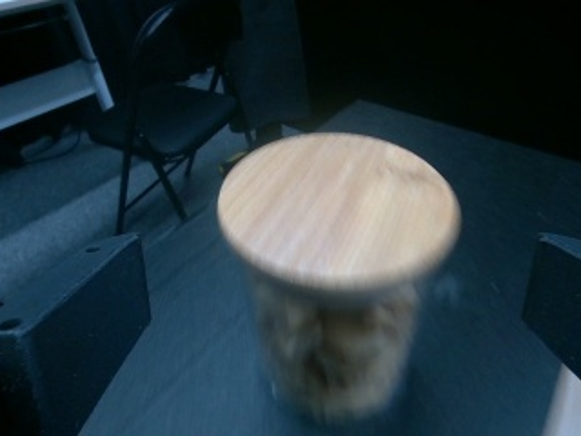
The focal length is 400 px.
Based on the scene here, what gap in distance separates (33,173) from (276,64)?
1208 mm

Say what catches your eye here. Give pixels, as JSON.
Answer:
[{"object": "jar", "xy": [338, 273]}]

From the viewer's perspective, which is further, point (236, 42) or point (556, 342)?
point (236, 42)

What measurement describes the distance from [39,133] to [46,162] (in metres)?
0.213

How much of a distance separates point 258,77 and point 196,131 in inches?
11.38

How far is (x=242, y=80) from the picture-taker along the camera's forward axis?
122.4 cm

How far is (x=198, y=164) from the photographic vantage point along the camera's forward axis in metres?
1.697

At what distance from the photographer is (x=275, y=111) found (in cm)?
132.1

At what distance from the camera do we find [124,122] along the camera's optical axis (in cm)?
115.1

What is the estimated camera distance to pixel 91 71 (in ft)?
5.383

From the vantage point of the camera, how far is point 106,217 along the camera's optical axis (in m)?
1.482

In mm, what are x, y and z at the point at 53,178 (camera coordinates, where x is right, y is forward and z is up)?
(-1001, 1684, 165)

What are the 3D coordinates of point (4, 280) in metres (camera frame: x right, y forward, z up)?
(-0.908, 1.267, -0.199)

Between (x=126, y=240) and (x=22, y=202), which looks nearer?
(x=126, y=240)

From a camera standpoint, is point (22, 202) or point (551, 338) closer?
point (551, 338)

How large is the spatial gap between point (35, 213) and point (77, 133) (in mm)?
619

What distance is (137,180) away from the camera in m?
1.625

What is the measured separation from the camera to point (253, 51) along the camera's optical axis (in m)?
1.182
